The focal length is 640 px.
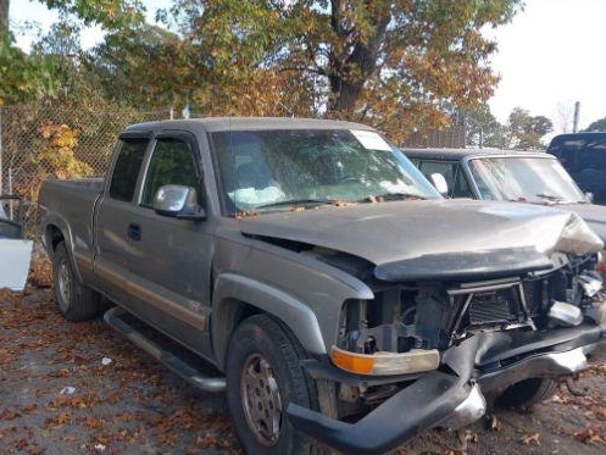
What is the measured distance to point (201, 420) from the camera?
166 inches

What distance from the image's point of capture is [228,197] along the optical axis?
13.1 ft

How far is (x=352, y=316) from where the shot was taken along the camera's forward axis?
2.95 meters

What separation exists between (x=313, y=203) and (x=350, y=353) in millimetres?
1390

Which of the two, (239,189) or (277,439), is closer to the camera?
(277,439)

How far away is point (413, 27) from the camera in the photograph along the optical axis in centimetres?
1243

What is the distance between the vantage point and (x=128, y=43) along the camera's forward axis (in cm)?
1121

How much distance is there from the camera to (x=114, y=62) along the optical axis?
38.8ft

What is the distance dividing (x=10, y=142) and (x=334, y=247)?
828 centimetres

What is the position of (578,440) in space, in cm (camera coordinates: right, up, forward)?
(173, -134, 406)

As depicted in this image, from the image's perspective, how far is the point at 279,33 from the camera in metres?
10.8

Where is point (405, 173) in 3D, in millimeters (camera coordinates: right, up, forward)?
(725, 380, 4590)

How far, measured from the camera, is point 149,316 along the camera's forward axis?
15.5 ft

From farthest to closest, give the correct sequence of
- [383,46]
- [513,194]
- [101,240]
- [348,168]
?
[383,46] → [513,194] → [101,240] → [348,168]

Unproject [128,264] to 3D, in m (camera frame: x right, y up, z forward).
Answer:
(-1.36, -0.28, 4.94)

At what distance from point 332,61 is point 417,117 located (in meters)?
2.13

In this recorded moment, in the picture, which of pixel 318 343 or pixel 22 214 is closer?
pixel 318 343

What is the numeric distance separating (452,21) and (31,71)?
24.3ft

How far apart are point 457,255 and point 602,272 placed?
2988 millimetres

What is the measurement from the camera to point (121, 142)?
18.1 feet

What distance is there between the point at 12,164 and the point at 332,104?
610 cm

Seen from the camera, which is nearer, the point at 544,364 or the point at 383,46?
the point at 544,364

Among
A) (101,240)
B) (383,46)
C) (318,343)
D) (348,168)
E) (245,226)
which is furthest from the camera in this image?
(383,46)
